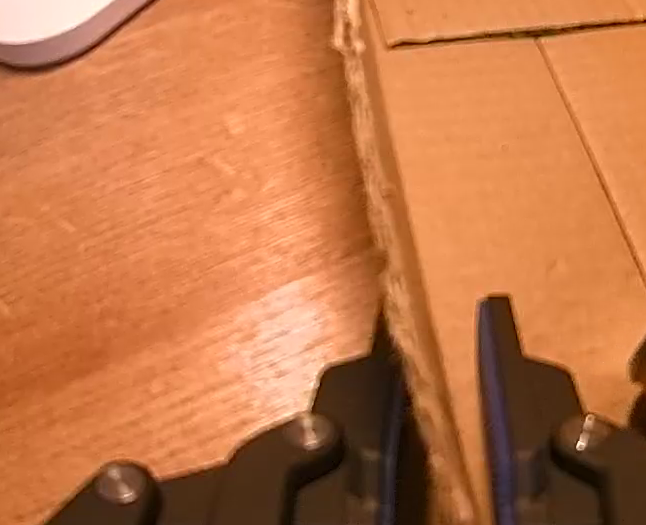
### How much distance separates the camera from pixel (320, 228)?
Close to 5.9 inches.

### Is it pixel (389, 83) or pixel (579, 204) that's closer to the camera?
Pixel (579, 204).

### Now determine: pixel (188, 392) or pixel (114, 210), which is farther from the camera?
Pixel (114, 210), it's more distant.

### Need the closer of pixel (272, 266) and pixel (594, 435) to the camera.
Pixel (594, 435) is nearer the lens.

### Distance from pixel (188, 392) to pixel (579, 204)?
Looks like 4.2 inches.

